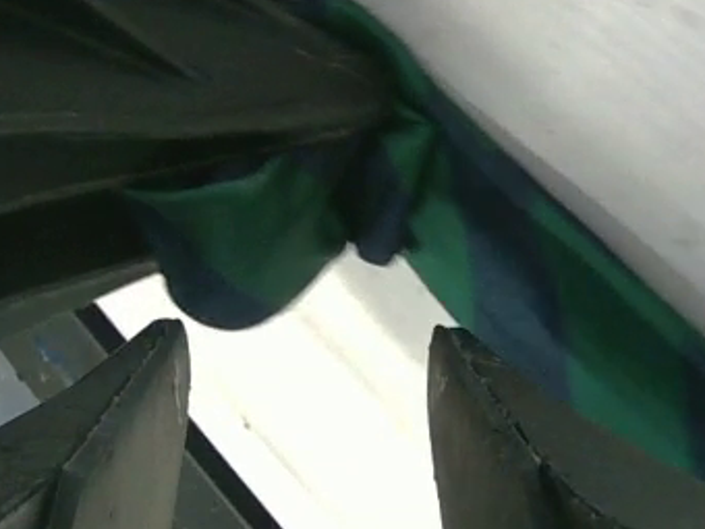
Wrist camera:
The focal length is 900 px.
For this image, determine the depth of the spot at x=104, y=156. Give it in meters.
0.131 m
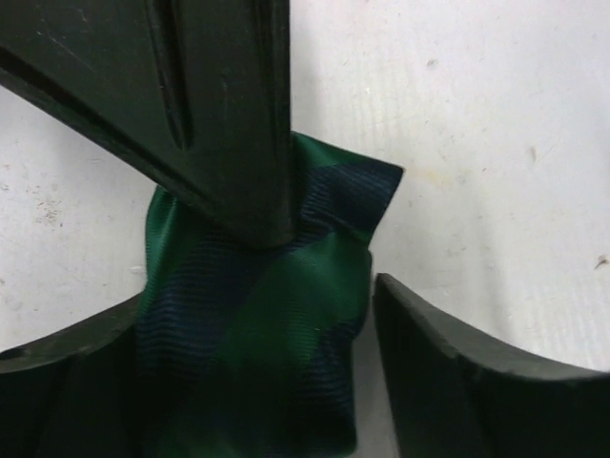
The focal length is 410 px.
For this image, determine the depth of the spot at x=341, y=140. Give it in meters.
0.169 m
